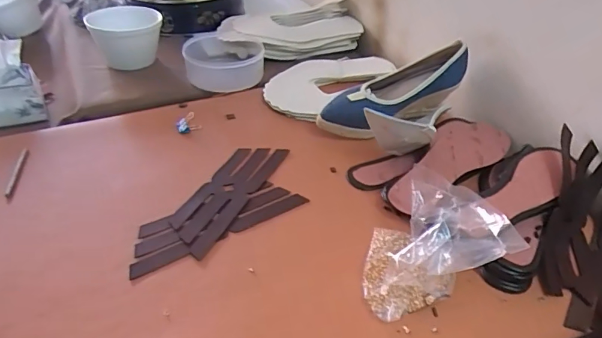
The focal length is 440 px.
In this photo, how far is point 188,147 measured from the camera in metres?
0.647

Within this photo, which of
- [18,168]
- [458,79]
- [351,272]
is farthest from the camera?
[458,79]

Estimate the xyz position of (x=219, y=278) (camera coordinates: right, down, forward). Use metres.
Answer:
(-0.086, 0.115, 0.467)

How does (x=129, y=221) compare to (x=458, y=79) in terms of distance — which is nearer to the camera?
(x=129, y=221)

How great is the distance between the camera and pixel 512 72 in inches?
24.52

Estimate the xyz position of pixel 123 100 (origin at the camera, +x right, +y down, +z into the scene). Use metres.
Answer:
(-0.284, -0.109, 0.710)

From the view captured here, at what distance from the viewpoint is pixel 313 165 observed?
615mm

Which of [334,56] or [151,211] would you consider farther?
[334,56]

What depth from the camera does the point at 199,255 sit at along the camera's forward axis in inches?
19.15

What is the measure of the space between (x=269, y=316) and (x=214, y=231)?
13.0 centimetres

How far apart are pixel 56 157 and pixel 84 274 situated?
223 mm

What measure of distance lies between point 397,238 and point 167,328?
259 millimetres

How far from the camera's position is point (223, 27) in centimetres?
88.5

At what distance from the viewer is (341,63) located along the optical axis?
0.821 metres

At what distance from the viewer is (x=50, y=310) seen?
424mm

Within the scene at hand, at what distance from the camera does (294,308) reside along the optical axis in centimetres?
43.8

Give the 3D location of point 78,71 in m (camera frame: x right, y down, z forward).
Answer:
(-0.386, -0.170, 0.770)

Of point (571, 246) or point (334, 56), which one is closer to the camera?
point (571, 246)

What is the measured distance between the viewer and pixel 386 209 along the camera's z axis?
0.555 m

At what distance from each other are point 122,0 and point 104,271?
63.6 centimetres

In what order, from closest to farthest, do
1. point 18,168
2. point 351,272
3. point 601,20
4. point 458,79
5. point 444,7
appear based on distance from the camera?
point 351,272
point 601,20
point 18,168
point 458,79
point 444,7

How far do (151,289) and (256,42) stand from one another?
506 mm

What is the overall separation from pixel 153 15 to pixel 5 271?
1.642ft
